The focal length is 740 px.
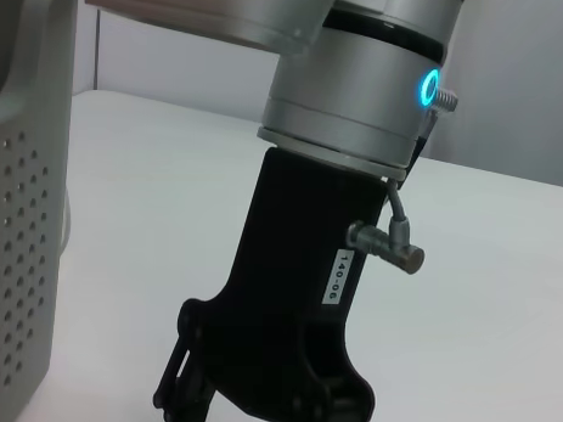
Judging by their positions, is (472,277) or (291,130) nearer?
(291,130)

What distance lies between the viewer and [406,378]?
0.416 metres

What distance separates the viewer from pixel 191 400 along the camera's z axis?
30.0 centimetres

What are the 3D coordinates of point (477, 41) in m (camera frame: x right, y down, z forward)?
(0.210, -0.182, 0.812)

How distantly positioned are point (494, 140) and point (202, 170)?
363mm

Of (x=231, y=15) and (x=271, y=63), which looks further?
(x=271, y=63)

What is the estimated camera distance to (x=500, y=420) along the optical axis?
0.395 metres

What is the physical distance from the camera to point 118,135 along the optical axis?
0.728 metres

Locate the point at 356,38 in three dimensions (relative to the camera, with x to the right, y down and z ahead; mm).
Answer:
(24, -54, 234)

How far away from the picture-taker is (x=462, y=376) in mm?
427

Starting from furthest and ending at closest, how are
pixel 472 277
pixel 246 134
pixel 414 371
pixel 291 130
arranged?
pixel 246 134 → pixel 472 277 → pixel 414 371 → pixel 291 130

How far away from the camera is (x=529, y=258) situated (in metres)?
0.600

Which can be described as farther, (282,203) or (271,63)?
(271,63)

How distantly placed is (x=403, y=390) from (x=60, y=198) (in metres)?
0.209

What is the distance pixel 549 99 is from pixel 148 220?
49.4cm

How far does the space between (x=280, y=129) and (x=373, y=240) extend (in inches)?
1.90

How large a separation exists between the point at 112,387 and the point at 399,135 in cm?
20.7

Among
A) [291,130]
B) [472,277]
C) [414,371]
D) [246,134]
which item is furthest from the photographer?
[246,134]

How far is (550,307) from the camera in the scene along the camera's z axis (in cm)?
52.5

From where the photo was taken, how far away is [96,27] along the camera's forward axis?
83.6cm

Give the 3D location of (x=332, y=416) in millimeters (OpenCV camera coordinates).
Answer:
(17, 68, 247)

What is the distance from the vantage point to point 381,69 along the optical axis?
0.236 m

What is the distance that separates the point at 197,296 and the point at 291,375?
219 mm
